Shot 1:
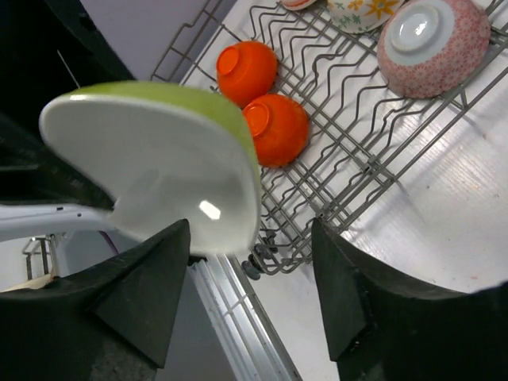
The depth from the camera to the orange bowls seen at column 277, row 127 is 42.0 centimeters.
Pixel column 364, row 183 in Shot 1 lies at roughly 37.7 centimeters from the camera.
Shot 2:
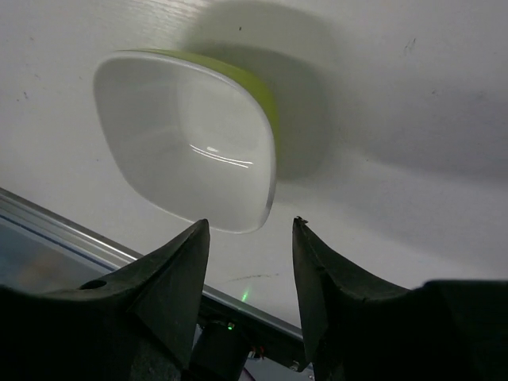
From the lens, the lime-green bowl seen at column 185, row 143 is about 21.6 centimeters away.
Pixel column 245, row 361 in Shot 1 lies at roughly 46.4 centimeters from the camera.
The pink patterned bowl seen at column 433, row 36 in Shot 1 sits 30.9 centimeters from the camera.
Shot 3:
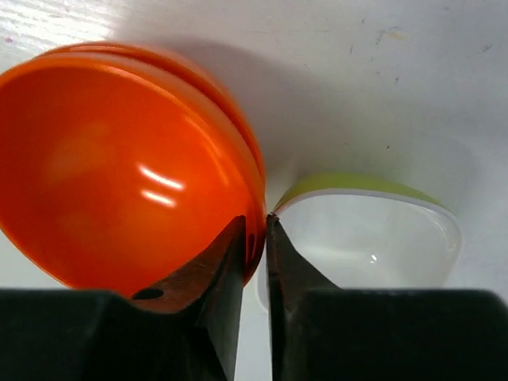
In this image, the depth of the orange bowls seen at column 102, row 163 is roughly 16.5 centimeters.
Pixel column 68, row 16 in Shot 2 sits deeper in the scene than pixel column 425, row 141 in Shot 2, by 3.5 centimeters.
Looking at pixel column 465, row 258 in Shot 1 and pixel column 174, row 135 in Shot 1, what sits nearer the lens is pixel column 174, row 135 in Shot 1.
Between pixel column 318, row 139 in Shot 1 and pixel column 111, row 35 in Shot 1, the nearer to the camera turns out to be pixel column 318, row 139 in Shot 1.
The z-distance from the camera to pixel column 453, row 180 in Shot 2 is 16.3 centimeters.
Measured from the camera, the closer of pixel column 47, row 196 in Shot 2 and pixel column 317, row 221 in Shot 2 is pixel column 317, row 221 in Shot 2.
